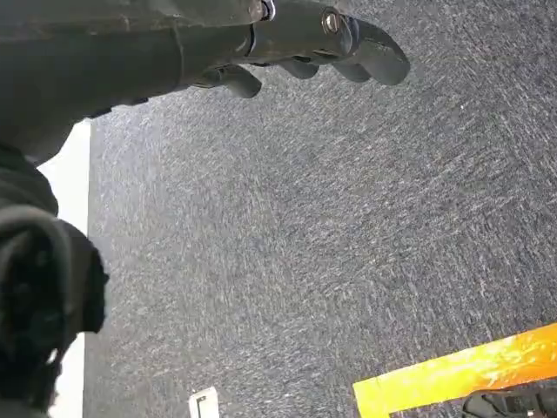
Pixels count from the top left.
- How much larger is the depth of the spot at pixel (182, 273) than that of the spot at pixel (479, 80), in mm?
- About 452 millimeters
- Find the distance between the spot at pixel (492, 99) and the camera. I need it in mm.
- About 548 millimeters
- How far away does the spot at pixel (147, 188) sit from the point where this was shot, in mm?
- About 1266 millimeters
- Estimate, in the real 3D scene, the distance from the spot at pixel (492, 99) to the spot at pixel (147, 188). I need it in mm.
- About 1048 millimeters
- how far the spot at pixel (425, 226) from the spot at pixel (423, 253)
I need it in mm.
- About 44 millimeters
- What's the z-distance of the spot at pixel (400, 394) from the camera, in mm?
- About 546 millimeters
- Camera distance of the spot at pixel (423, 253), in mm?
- About 572 millimeters
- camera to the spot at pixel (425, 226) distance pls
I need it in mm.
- About 581 millimeters
